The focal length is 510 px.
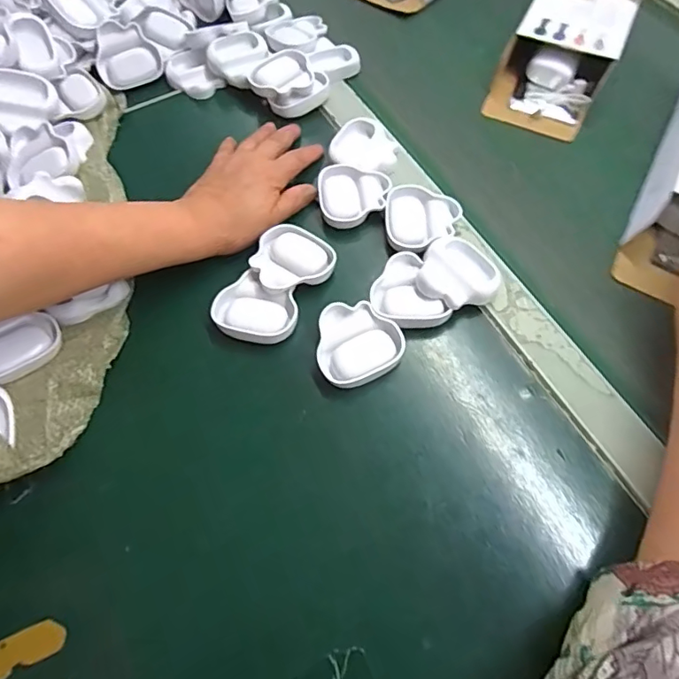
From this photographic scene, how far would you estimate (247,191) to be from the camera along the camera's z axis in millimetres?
402

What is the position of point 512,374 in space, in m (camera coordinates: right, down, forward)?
(0.127, 0.024, 0.371)

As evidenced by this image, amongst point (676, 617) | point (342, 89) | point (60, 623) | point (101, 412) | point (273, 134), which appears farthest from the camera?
point (342, 89)

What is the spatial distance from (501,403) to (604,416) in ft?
0.229

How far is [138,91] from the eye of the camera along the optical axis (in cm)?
50.6

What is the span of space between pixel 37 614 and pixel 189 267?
0.244m

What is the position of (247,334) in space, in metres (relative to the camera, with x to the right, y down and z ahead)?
(-0.069, -0.006, 0.384)

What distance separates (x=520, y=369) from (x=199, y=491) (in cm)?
24.1

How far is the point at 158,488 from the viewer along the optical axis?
35.3 centimetres

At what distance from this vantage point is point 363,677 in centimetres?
30.3

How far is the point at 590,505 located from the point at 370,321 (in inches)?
7.52

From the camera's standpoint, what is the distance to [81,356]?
1.275 feet

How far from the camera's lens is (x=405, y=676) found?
0.990ft

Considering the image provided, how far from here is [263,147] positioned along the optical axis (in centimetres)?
43.5

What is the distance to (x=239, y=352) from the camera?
38.6 cm

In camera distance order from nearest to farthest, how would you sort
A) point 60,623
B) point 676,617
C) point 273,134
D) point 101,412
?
point 676,617
point 60,623
point 101,412
point 273,134

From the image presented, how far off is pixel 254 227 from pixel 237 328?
0.087 m

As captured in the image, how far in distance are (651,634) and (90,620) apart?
0.999 ft

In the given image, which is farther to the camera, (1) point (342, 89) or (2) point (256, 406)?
(1) point (342, 89)

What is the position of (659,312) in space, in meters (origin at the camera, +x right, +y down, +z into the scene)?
(0.251, -0.022, 0.388)

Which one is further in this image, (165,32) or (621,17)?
(165,32)

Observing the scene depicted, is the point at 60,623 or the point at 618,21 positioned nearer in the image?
the point at 60,623

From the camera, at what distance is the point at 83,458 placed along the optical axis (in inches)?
14.21
